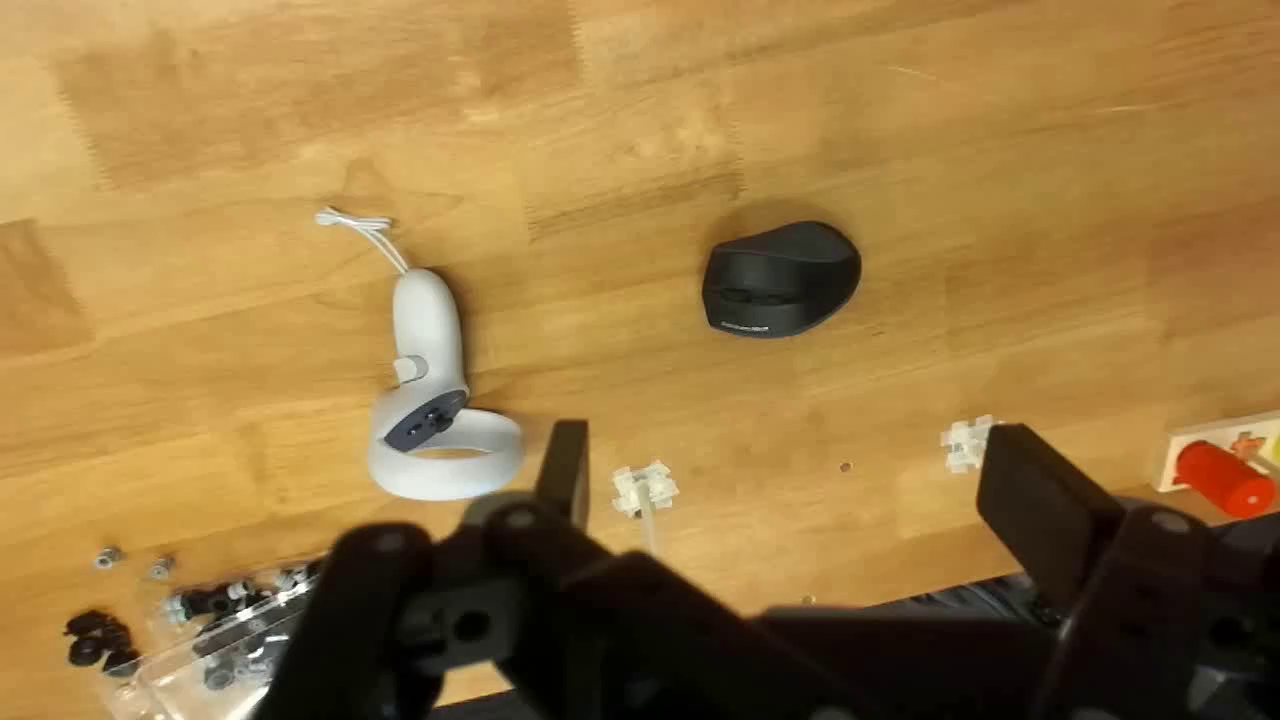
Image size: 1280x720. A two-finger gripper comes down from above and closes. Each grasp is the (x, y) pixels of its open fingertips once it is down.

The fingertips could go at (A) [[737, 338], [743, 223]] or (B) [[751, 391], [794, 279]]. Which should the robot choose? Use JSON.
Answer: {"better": "A", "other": "finger_hits_object"}

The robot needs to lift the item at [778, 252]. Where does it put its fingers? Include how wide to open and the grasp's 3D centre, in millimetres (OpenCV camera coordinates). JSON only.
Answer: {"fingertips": [[739, 338], [783, 211]], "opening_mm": 88, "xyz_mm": [76, -55, 468]}

